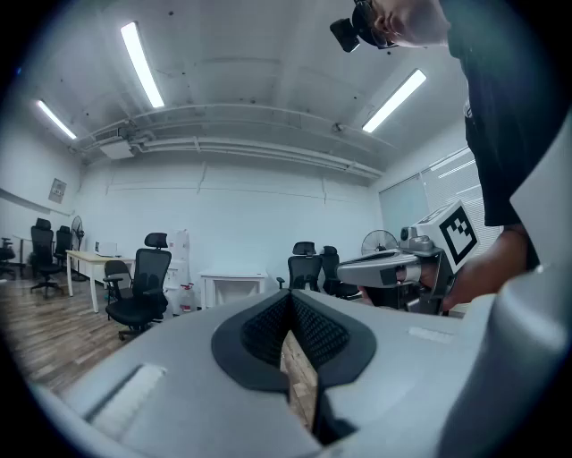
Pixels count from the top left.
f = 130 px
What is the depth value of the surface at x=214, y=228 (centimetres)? 208.1 cm
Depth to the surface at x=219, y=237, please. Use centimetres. 207.7 cm
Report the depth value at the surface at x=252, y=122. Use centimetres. 192.8 cm
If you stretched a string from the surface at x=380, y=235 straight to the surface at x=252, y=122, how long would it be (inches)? 126.0 in
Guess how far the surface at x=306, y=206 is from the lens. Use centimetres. 255.7 cm
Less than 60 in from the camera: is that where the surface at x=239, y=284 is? No
